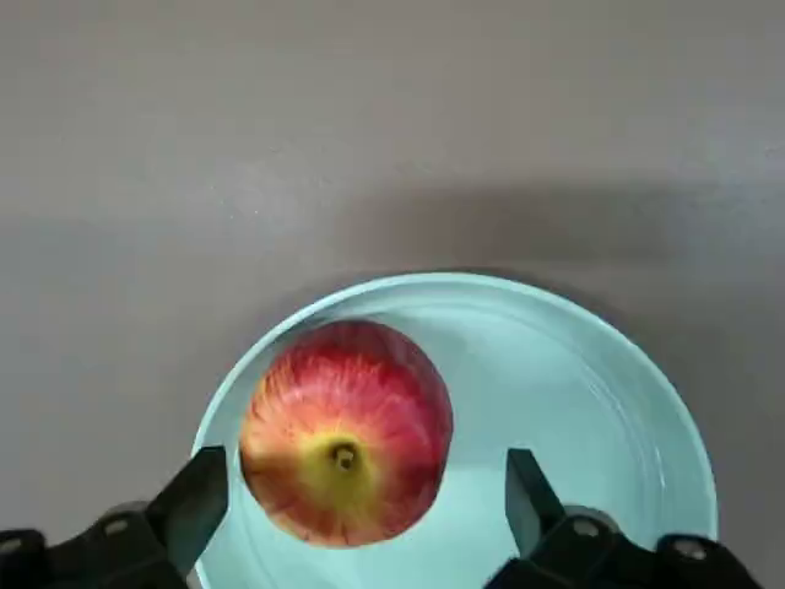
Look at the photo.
Looking at the picture, what's the actual width of the apple at column 347, row 430? Tell me briefly.
Answer:
Looks like 0.063 m.
how far away is the green plate at column 543, row 379 from the camera in this shot
Tell me briefly.
Answer:
Maybe 0.183 m.
How far into the scene is the apple at column 347, row 430, counting from the camera? Answer in a sentence.
Answer:
The camera is 0.139 m from the apple at column 347, row 430.
